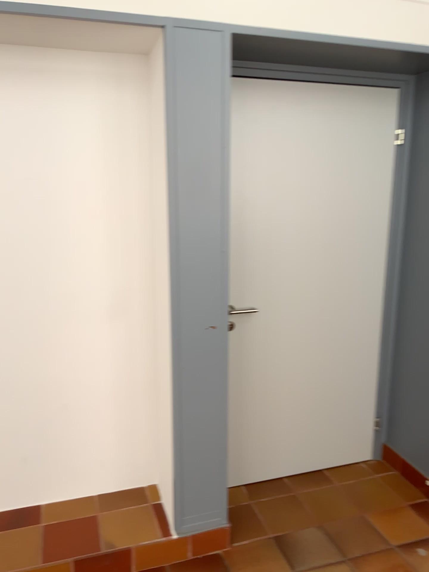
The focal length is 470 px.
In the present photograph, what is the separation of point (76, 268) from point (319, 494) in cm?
172

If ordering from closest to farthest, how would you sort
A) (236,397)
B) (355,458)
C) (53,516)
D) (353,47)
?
1. (353,47)
2. (53,516)
3. (236,397)
4. (355,458)

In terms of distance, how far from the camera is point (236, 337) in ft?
8.02

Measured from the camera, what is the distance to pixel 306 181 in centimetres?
240

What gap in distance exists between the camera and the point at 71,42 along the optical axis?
71.7 inches

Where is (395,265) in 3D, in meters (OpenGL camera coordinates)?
(0.99, 0.08, -2.59)

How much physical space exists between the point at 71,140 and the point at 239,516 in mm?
1934

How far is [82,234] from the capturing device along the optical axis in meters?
2.10

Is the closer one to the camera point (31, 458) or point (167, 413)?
point (167, 413)

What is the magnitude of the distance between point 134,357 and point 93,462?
558mm

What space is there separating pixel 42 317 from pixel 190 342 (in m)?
0.70

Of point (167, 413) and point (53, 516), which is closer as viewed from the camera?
point (167, 413)

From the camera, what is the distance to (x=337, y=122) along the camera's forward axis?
238 cm

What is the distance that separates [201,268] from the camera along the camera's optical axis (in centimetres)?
192

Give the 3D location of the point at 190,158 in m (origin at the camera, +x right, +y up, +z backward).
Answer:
(-0.09, 0.46, -1.79)

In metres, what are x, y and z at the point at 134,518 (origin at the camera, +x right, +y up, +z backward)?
(-0.36, -1.09, -2.17)

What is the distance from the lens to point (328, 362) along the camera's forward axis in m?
2.66

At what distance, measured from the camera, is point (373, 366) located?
2.76 metres

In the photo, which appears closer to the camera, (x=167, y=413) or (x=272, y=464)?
(x=167, y=413)

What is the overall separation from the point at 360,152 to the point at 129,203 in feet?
4.01

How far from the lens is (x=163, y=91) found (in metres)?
1.71

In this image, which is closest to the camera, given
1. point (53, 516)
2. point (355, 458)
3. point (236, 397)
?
point (53, 516)

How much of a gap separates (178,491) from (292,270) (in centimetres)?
120
